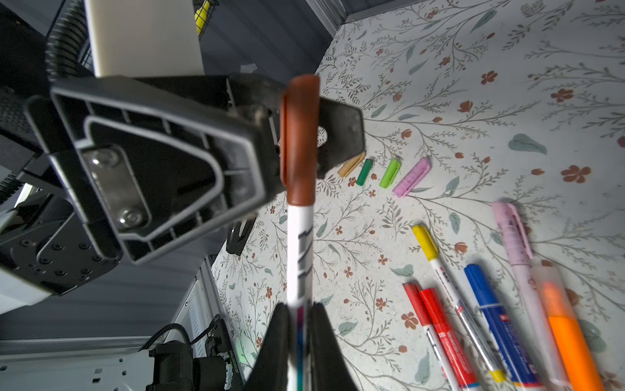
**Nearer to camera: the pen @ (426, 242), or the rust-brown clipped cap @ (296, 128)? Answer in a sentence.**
Of the pen @ (426, 242) and the rust-brown clipped cap @ (296, 128), the shallower in depth is the rust-brown clipped cap.

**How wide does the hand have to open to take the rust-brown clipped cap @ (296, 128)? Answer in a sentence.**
The estimated width of the rust-brown clipped cap @ (296, 128) is 1.3 cm.

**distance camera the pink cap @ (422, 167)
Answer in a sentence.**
From where the picture was taken, the pink cap @ (422, 167) is about 28.5 cm away.

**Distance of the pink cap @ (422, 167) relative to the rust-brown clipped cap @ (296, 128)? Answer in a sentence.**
As the crow flies, the rust-brown clipped cap @ (296, 128) to the pink cap @ (422, 167) is 26.5 cm.

